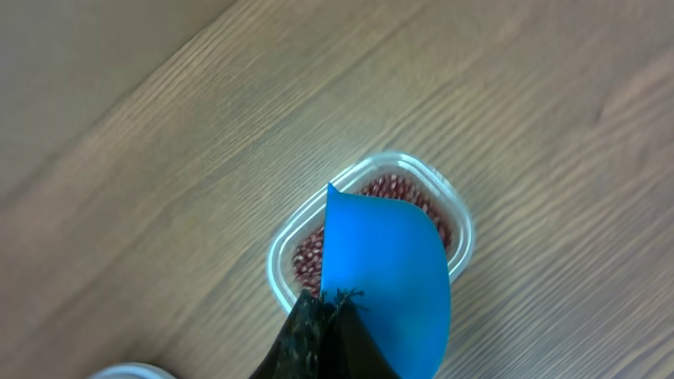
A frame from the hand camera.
I need the actual distance from pixel column 477, row 134 to pixel column 238, row 113, not the on-screen one.
A: 258 mm
B: 430 mm
A

What's the camera depth reading for pixel column 477, row 134?
A: 158 mm
B: 337 mm
B

Which one is farther, camera-wise: pixel column 209, row 215 or pixel column 451, row 275?
A: pixel column 451, row 275
B: pixel column 209, row 215
B

Which is closest to the camera between pixel column 83, row 232 and pixel column 586, row 37?
A: pixel column 83, row 232
B: pixel column 586, row 37
B

Measure the straight-line distance from pixel column 83, row 232 to pixel column 451, row 275.
A: 405 mm
B: 707 mm
C: 232 mm
D: 1234 mm
A

How far does pixel column 139, row 174 lie from the point of view of this shot?
A: 396 mm
B: 785 mm
A

Checking: how far is pixel column 238, row 113 from my camera right now?
A: 389 mm
B: 37 mm
C: 81 mm
D: 178 mm
A

